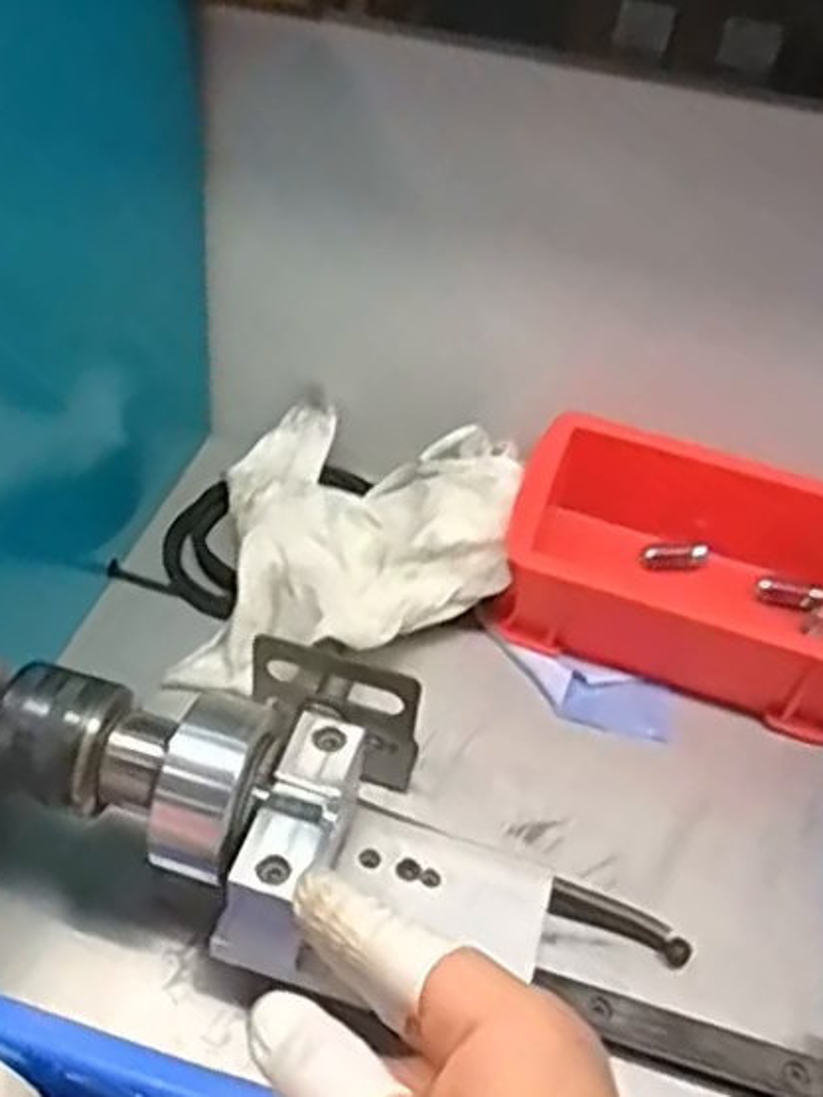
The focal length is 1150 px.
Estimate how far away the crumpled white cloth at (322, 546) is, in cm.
49.4
